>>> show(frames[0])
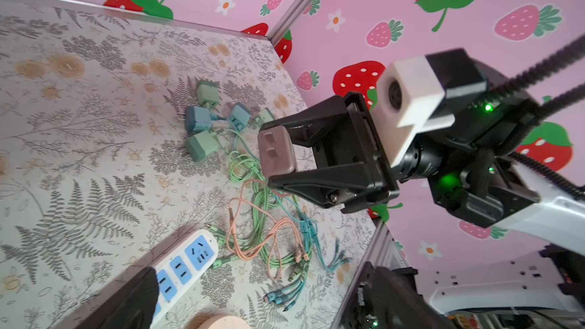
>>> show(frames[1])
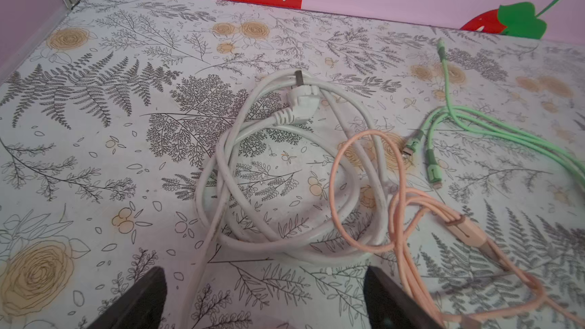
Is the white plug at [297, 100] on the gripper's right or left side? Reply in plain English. To bring the tool in line with the white plug at [297, 100], nudge it right.
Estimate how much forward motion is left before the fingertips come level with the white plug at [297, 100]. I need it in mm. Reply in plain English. The remaining forward travel before the fingers are even with the white plug at [297, 100] is 140 mm.
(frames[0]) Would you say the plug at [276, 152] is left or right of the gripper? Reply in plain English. To line up with the plug at [276, 152], the gripper must shift right.
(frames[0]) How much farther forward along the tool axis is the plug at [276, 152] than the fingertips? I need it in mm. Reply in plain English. The remaining forward travel before the fingers are even with the plug at [276, 152] is 105 mm.
